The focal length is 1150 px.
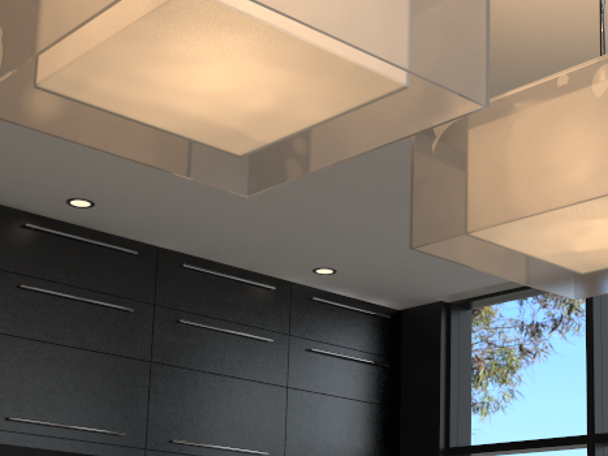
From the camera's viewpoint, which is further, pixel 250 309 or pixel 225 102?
pixel 250 309

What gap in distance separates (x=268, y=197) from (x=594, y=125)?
7.17ft

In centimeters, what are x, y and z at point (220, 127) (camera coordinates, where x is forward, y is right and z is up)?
(182, -13, 16)

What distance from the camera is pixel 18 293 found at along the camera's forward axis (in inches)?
166

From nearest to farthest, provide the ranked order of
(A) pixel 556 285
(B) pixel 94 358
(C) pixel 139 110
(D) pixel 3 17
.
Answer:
(D) pixel 3 17
(C) pixel 139 110
(A) pixel 556 285
(B) pixel 94 358

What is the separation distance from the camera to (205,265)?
15.9 feet

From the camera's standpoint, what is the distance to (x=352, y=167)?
3.81 metres

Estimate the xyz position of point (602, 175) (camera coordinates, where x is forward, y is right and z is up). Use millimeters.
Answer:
(1988, 506, 87)

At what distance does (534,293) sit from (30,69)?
367cm

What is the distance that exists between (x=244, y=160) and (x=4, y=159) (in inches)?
79.1

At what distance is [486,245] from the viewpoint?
8.05 feet

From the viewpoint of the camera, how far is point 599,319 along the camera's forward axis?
4821 millimetres

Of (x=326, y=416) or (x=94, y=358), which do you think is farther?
(x=326, y=416)

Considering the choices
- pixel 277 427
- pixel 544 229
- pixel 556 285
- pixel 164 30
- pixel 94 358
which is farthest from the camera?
pixel 277 427

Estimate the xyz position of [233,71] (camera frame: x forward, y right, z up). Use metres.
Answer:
(1.63, -0.10, 0.22)

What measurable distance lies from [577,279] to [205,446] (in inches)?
92.3

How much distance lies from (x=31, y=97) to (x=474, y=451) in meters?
3.71

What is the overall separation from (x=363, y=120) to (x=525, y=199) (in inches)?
16.4

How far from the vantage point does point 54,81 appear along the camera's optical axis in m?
1.68

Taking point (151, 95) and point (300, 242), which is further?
point (300, 242)

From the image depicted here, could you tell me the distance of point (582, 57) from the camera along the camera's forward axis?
303cm

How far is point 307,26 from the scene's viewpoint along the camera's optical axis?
4.74 ft

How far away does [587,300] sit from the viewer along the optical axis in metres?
4.84
